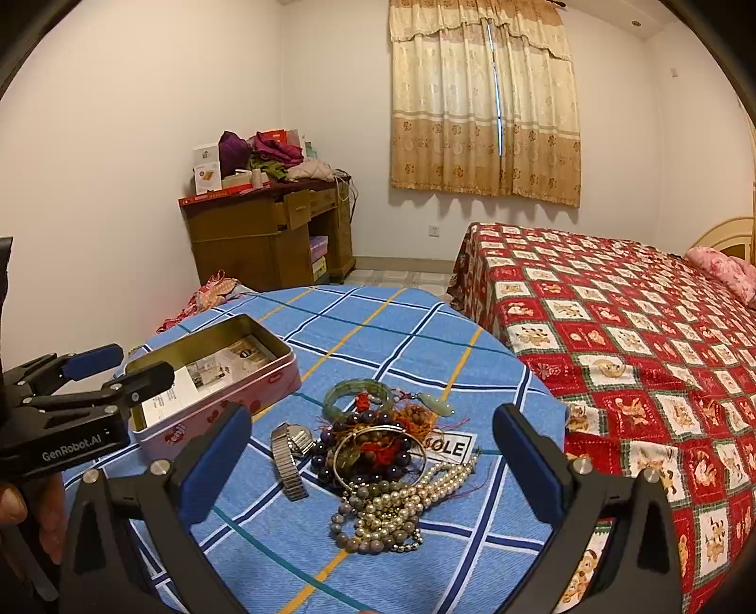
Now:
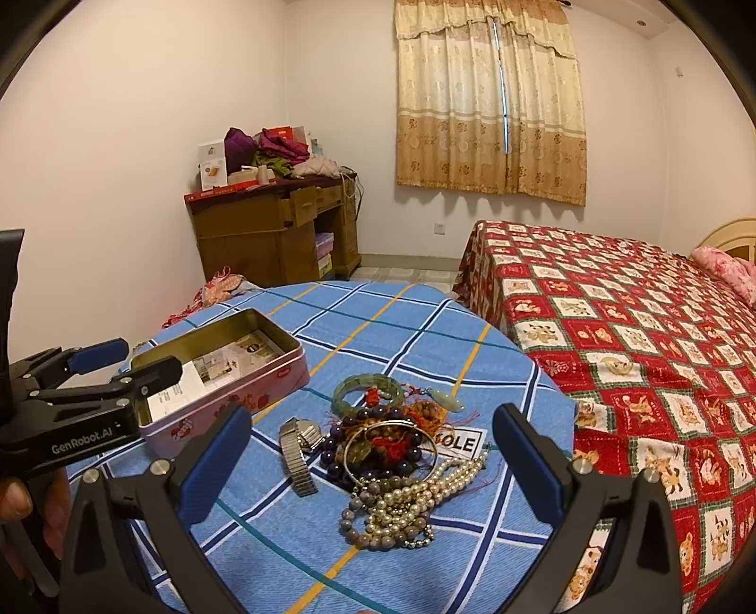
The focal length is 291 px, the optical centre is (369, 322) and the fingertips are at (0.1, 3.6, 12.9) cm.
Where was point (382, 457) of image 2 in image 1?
[372, 462]
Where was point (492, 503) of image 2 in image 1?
[481, 507]
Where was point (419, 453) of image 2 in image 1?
[408, 458]
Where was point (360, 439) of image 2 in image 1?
[349, 444]
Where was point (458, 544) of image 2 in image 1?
[446, 548]
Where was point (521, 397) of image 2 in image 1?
[511, 401]
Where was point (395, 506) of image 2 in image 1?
[384, 510]
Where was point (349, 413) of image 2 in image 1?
[339, 418]
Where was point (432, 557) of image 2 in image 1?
[420, 560]
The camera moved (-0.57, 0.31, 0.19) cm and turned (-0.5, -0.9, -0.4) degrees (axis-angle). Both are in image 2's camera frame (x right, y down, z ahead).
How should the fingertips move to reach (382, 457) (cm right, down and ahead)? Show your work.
Same point in image 1: (372, 462)
Lens distortion: small
Corrected for the turn = (372, 462) rotated by (0.5, 0.9, 0.4) degrees = (376, 459)
Shift in x = 376 − 382 = -6 px, too small to triangulate
Depth ≈ 19.9 cm
Right of the camera ≈ 1.0 cm
Down from the camera ≈ 10.1 cm
Offset = (right, down, depth) − fingertips = (1.0, 10.1, 19.9) − (0.1, 3.6, 12.9) = (0.9, 6.5, 7.0) cm
Would closing now pinch that exact spot? no
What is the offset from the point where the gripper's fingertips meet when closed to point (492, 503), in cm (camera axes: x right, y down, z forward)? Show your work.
Same point in image 1: (481, 507)
Lens distortion: too large to triangulate
Depth ≈ 16.2 cm
Right of the camera ≈ 8.7 cm
Down from the camera ≈ 12.8 cm
Offset = (right, down, depth) − fingertips = (8.7, 12.8, 16.2) − (0.1, 3.6, 12.9) = (8.6, 9.2, 3.3) cm
Would closing now pinch that exact spot? no
